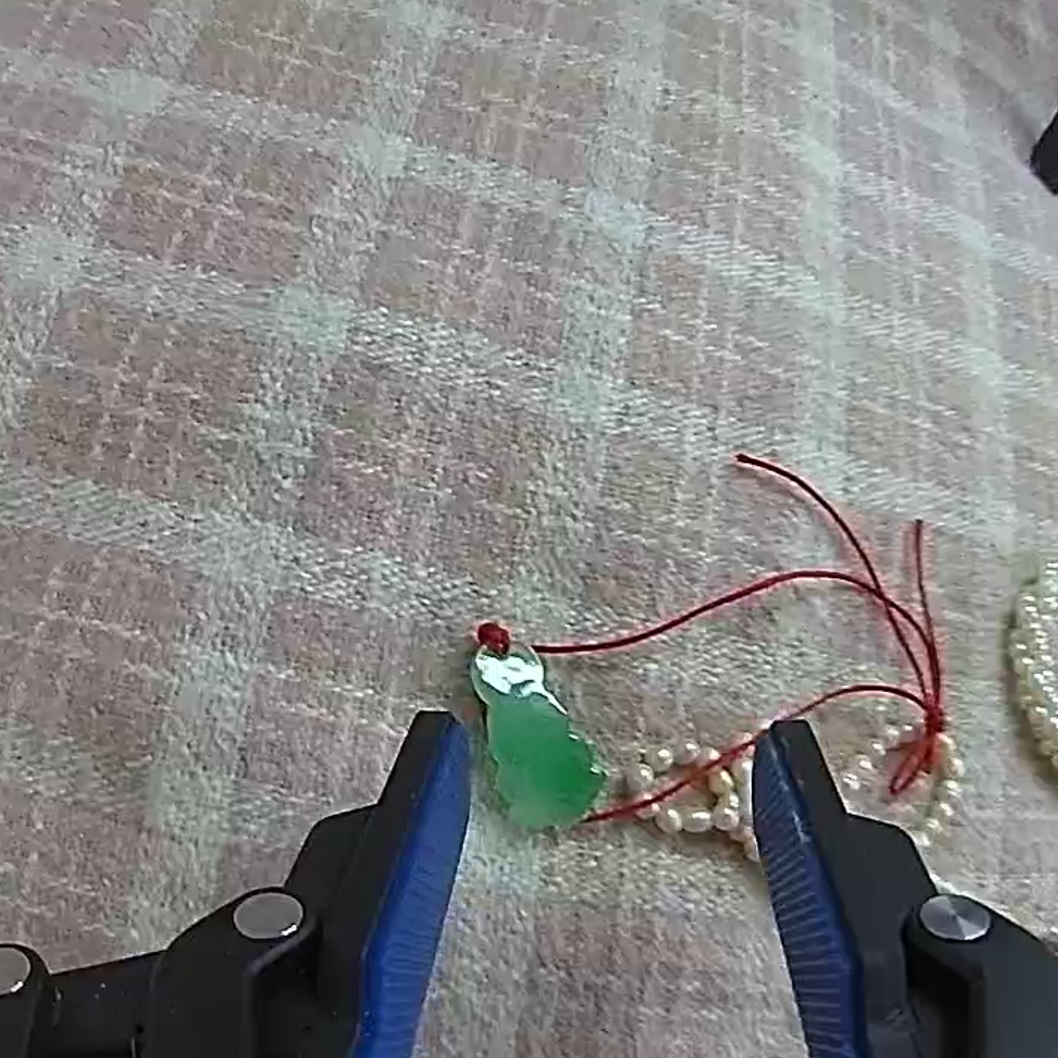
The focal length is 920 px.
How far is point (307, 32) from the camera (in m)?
0.165
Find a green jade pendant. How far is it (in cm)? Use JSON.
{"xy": [546, 768], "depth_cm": 14.1}
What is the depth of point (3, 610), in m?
0.116
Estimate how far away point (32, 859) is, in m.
0.108
